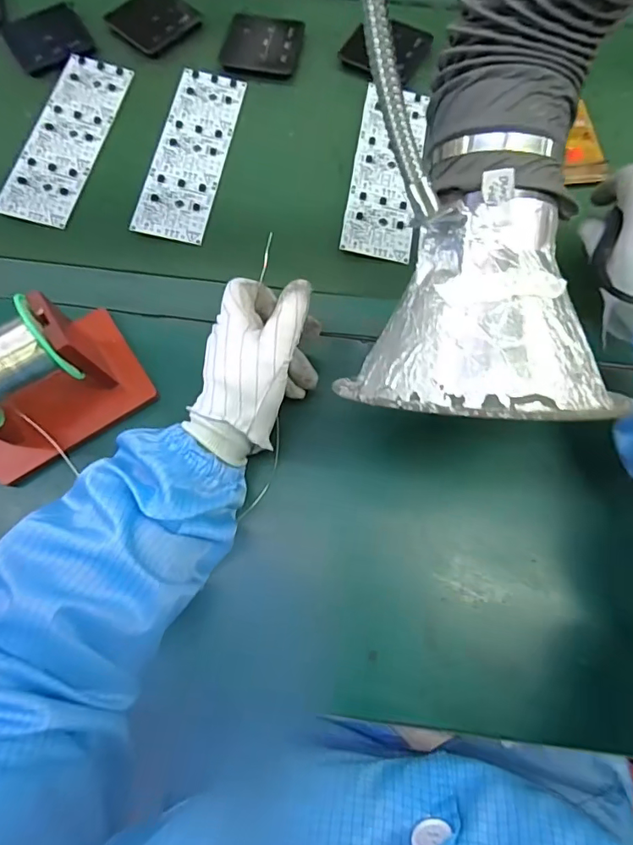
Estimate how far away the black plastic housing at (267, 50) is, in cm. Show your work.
Edge pixels: (224, 41), (301, 52)
True size ≈ 8.6 cm
Apparent size = √((301 - 224)² + (52 - 41)²) = 78 px
Focal length ≈ 490 px
Depth = focal length · true size / apparent size = 490 · 8.6 / 78 = 54.0 cm
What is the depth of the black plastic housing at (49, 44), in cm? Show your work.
Edge pixels: (12, 54), (84, 25)
True size ≈ 8.5 cm
Apparent size = √((84 - 12)² + (54 - 25)²) = 78 px
Depth = focal length · true size / apparent size = 490 · 8.5 / 78 = 53.4 cm
